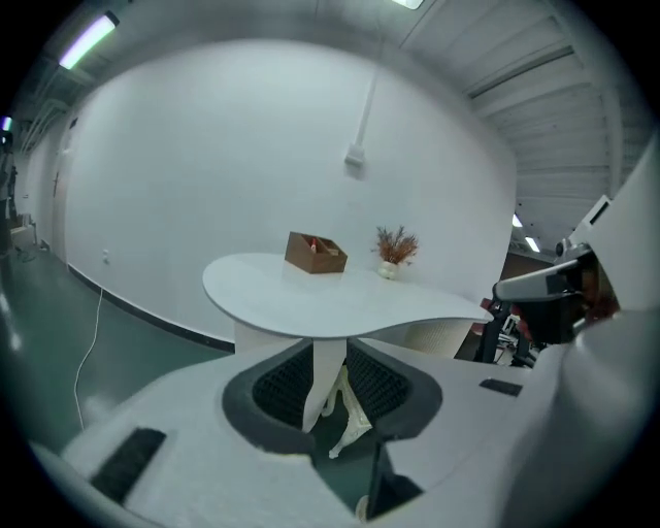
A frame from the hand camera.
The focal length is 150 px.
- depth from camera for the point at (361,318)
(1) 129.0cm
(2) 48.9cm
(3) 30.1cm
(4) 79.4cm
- (3)
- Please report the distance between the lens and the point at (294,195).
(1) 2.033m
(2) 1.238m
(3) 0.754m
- (3)
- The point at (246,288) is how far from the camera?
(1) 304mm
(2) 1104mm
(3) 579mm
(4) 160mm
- (1)
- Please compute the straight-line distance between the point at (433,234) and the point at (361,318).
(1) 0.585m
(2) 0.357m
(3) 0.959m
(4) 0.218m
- (3)
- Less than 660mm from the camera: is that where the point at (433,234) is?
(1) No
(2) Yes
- (1)
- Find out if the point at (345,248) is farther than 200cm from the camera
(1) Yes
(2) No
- (2)
